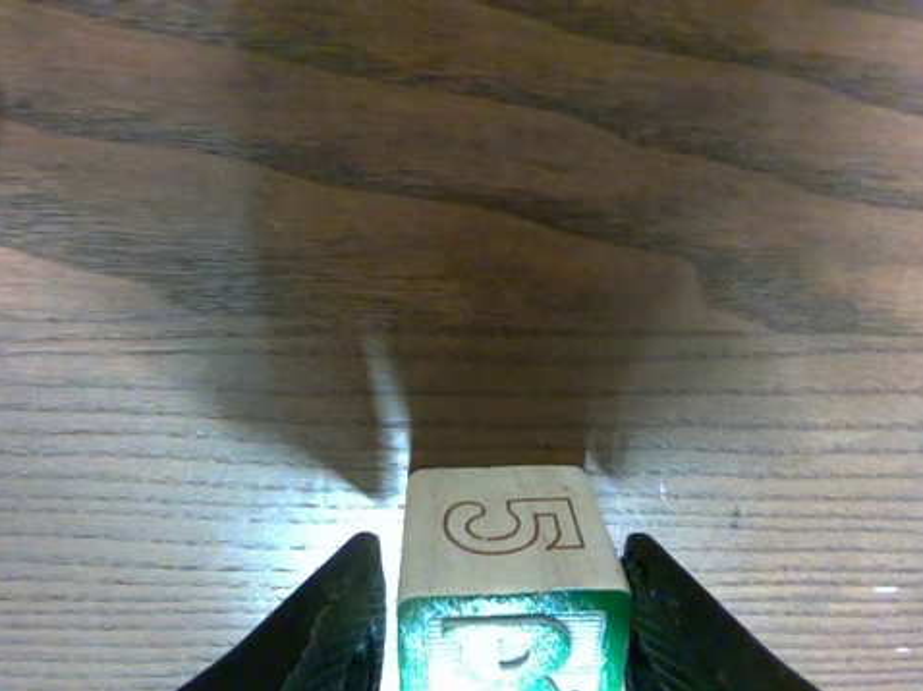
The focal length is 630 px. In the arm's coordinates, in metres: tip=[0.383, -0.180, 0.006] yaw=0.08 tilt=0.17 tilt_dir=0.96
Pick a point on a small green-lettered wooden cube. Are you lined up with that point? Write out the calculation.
Small green-lettered wooden cube: pixel (514, 610)
Where the gripper would land: (488, 570)
Offset right in the picture ~ 0.002 m
Offset up in the picture ~ 0.007 m, after correcting for the viewing angle (in raw pixels, the point is below the landing spot)
Picture right, in the arm's axes = (cos(yaw), sin(yaw)) = (cos(0.08), sin(0.08)) = (0.997, 0.080)
Picture up, in the arm's axes = (-sin(yaw), cos(yaw)) = (-0.080, 0.997)
Move = offset right * picture right + offset up * picture up = 0.002 * (0.997, 0.080) + 0.007 * (-0.080, 0.997) = (0.001, 0.007) m
New position = tip + move = (0.383, -0.180) + (0.001, 0.007) = (0.384, -0.173) m
Distance to move = sqrt(0.001**2 + 0.007**2) = 0.007 m
Lined up (within 0.02 m)? 0.007 < 0.02, so yes
